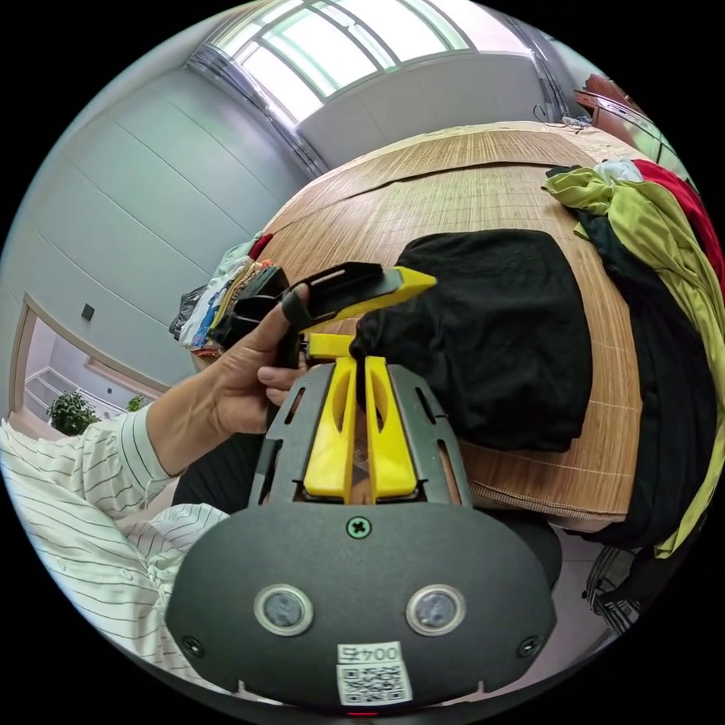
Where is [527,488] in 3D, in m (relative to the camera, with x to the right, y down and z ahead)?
(0.172, 0.125, 0.161)

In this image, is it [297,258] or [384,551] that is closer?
[384,551]

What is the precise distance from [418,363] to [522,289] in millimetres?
163

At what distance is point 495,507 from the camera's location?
182 millimetres

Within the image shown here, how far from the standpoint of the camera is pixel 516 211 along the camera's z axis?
0.310m

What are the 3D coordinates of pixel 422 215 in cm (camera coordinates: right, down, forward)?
(14.9, -39.6, 45.0)

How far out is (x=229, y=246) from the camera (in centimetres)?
172.3

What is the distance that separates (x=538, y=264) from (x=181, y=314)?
1.511 m

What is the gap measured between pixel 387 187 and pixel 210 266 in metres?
1.940

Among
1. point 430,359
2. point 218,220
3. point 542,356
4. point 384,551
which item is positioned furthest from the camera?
point 218,220

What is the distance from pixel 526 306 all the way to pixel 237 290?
88.2cm

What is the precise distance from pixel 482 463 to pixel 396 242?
476 mm

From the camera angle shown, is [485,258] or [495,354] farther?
[485,258]

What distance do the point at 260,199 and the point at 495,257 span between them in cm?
272.5

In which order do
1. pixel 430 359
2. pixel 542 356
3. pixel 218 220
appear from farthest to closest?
pixel 218 220 > pixel 430 359 > pixel 542 356

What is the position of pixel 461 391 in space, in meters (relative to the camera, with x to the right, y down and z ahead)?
(0.101, 0.023, 0.208)

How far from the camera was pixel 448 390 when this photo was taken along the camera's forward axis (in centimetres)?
21.2

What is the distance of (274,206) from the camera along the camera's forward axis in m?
1.940

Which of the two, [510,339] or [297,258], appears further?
[297,258]

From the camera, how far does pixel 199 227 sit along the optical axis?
1.408m

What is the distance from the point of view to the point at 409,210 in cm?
48.9

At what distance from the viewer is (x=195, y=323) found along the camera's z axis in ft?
2.255

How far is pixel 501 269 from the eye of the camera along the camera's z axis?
0.231 meters
